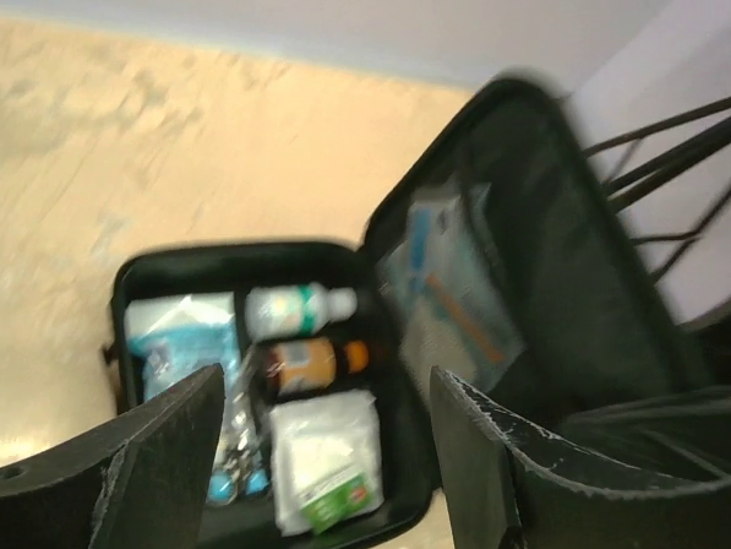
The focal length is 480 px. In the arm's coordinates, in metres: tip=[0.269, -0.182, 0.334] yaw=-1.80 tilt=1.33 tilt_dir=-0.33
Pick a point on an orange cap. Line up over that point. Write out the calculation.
Orange cap: at (356, 355)
Going straight down, the gripper lands at: (199, 481)
Offset right in the image ≈ 0.125 m
Offset up in the image ≈ 0.113 m
Image right, in the arm's axes = (cos(yaw), sin(yaw)) = (cos(-1.80), sin(-1.80)) = (-0.227, -0.974)
Image up, in the arm's axes = (-sin(yaw), cos(yaw)) = (0.974, -0.227)
Move = offset right × image right + offset up × image up = 0.125 × (-0.227, -0.974) + 0.113 × (0.974, -0.227) = (0.082, -0.147) m
Goal = tip + move = (0.269, -0.182) + (0.082, -0.147) = (0.351, -0.329) m
Distance to move = √(0.082² + (-0.147)²) = 0.168 m
Lined up to begin with (within 0.02 m)? 0.168 ≥ 0.02, so no
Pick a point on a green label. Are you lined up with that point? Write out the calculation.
Green label: at (339, 501)
Going straight down, the gripper lands at: (199, 481)
Offset right in the image ≈ 0.109 m
Offset up in the image ≈ -0.017 m
Image right, in the arm's axes = (cos(yaw), sin(yaw)) = (cos(-1.80), sin(-1.80)) = (-0.227, -0.974)
Image up, in the arm's axes = (-sin(yaw), cos(yaw)) = (0.974, -0.227)
Move = offset right × image right + offset up × image up = 0.109 × (-0.227, -0.974) + (-0.017) × (0.974, -0.227) = (-0.041, -0.102) m
Goal = tip + move = (0.269, -0.182) + (-0.041, -0.102) = (0.228, -0.284) m
Distance to move = √((-0.041)² + (-0.102)²) = 0.110 m
Lined up (within 0.02 m)? 0.110 ≥ 0.02, so no
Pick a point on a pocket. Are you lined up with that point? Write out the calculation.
Pocket: at (448, 294)
Going straight down, the gripper lands at: (199, 481)
Offset right in the image ≈ 0.154 m
Offset up in the image ≈ 0.128 m
Image right, in the arm's axes = (cos(yaw), sin(yaw)) = (cos(-1.80), sin(-1.80)) = (-0.227, -0.974)
Image up, in the arm's axes = (-sin(yaw), cos(yaw)) = (0.974, -0.227)
Move = offset right × image right + offset up × image up = 0.154 × (-0.227, -0.974) + 0.128 × (0.974, -0.227) = (0.090, -0.179) m
Goal = tip + move = (0.269, -0.182) + (0.090, -0.179) = (0.359, -0.361) m
Distance to move = √(0.090² + (-0.179)²) = 0.200 m
Lined up (within 0.02 m)? 0.200 ≥ 0.02, so no
